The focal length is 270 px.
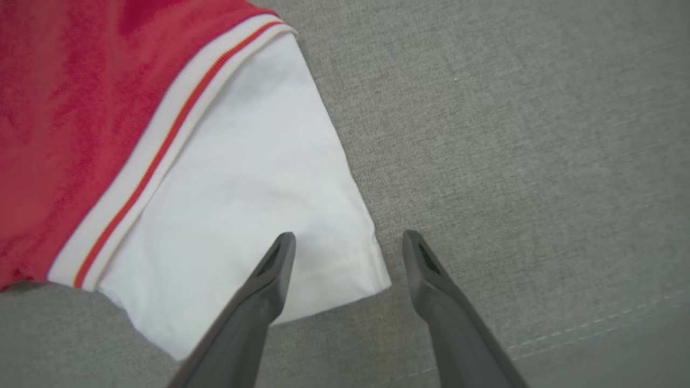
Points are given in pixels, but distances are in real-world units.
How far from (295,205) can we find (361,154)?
0.035m

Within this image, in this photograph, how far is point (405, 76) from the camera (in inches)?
4.51

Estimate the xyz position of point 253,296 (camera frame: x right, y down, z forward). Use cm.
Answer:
(-2.5, 2.9, 7.2)

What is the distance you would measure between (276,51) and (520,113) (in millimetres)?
105

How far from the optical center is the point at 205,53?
106mm

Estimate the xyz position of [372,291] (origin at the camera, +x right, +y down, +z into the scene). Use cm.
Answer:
(1.1, 4.0, 10.5)

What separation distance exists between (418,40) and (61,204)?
0.167 m

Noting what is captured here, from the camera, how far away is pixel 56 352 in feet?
0.338

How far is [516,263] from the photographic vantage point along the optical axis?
104mm

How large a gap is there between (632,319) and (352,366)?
11.4 cm

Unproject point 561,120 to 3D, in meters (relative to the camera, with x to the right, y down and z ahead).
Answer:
(0.091, -0.030, 0.109)

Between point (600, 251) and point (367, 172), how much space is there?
0.099 metres

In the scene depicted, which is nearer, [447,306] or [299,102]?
[447,306]

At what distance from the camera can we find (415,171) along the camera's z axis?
0.359ft

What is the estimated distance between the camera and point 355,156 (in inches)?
4.40

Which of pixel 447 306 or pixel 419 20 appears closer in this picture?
pixel 447 306

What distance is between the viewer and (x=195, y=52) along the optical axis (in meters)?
0.106

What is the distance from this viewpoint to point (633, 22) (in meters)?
0.110

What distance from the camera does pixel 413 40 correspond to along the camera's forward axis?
11.6 cm

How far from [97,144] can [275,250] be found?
95 millimetres
